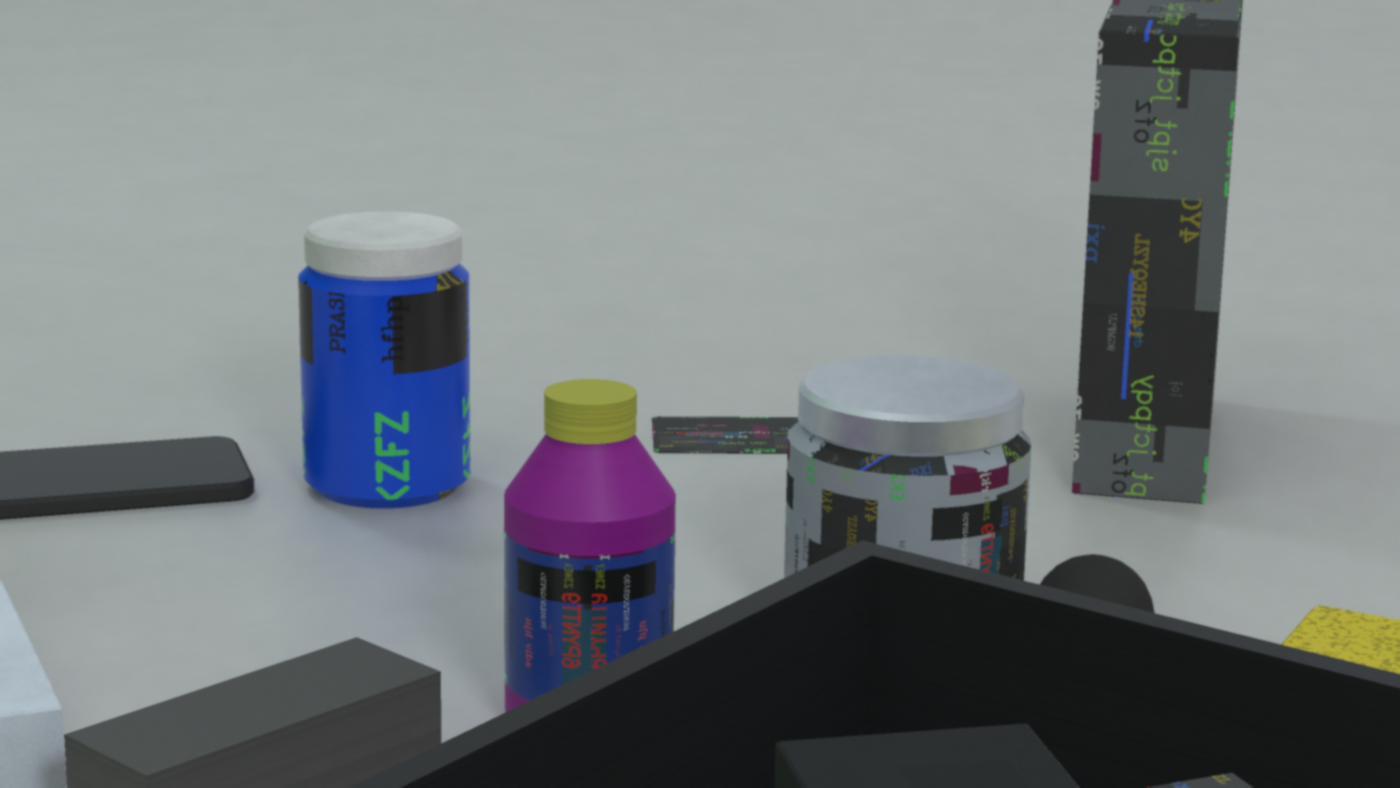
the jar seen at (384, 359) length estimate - 12 centimetres
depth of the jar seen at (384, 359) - 108 centimetres
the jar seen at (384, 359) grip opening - 7 centimetres
